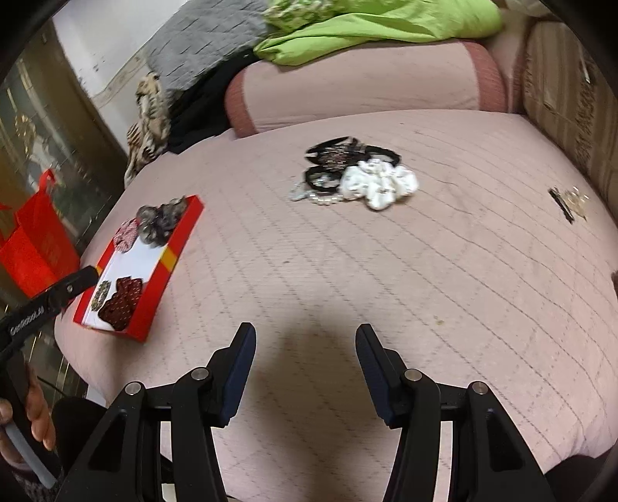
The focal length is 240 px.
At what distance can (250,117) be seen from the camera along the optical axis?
0.565 m

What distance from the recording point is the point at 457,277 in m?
0.184

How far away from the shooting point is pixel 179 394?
0.204ft

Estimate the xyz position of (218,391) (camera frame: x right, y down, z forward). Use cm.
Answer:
(-3.0, 4.3, 7.0)

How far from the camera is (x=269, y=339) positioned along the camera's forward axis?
0.205 meters

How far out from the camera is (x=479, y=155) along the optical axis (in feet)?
0.874

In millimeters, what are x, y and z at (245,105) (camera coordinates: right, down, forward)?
(-168, -454, 542)

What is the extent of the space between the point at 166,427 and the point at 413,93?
750 mm

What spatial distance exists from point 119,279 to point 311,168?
341 mm

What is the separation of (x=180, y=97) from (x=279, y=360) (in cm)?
93.1

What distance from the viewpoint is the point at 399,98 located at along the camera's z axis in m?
0.435

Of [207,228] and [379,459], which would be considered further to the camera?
[207,228]

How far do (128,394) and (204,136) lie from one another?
817 millimetres

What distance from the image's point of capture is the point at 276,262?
0.262 meters

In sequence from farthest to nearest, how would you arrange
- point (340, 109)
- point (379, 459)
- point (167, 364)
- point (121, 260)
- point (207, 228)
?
point (340, 109), point (121, 260), point (207, 228), point (167, 364), point (379, 459)

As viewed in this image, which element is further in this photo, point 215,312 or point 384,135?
point 384,135

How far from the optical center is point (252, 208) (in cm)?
34.1
